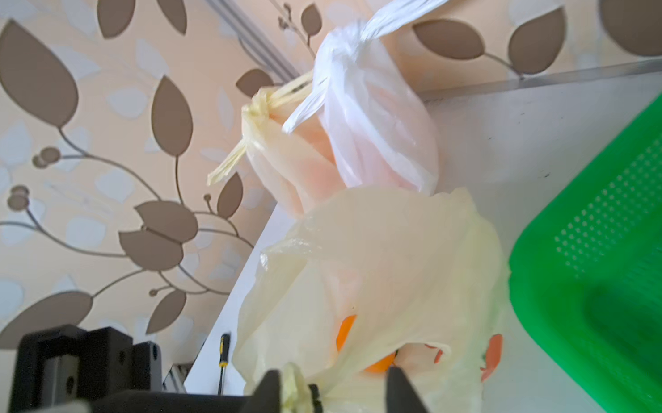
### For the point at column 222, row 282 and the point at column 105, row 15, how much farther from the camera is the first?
218 millimeters

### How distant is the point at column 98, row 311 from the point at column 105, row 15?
549 millimeters

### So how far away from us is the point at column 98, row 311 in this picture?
628 millimeters

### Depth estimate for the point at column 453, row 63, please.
517 millimeters

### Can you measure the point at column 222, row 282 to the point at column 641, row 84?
841 millimeters

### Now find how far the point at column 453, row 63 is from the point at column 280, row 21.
374 millimeters

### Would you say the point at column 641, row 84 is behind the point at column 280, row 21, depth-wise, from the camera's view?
no

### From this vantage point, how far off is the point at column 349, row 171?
414 millimeters

